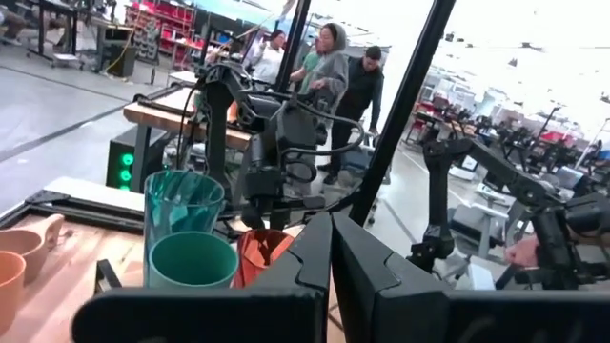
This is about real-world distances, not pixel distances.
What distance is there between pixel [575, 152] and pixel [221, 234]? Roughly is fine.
Roughly 4.7 m.
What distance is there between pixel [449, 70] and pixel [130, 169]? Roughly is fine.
Roughly 4.5 m.
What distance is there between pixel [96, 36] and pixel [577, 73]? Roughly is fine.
Roughly 6.8 m.
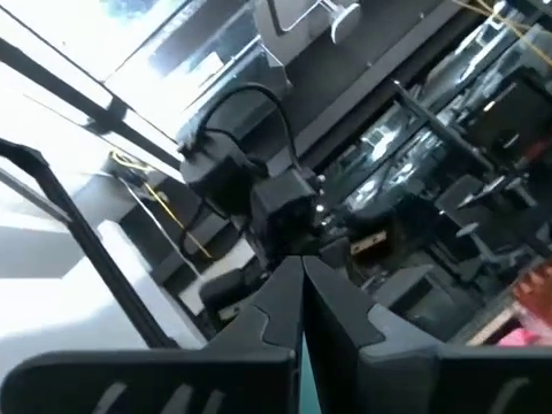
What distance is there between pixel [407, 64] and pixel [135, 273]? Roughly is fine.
Roughly 3.8 m.
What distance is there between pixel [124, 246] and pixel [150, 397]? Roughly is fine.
Roughly 4.8 m.
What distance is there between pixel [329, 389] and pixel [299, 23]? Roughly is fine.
Roughly 4.0 m.
